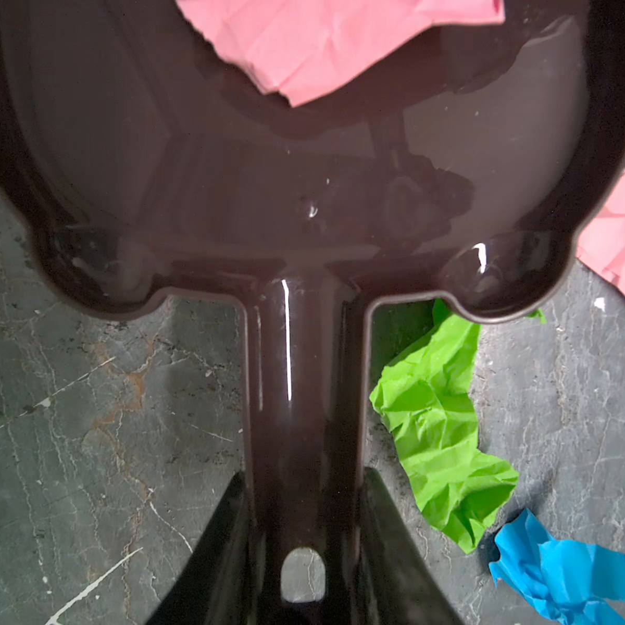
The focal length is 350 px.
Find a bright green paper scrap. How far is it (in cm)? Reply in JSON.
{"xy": [408, 400], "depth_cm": 13.4}
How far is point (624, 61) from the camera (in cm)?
8.4
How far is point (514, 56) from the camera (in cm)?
8.8
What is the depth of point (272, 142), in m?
0.09
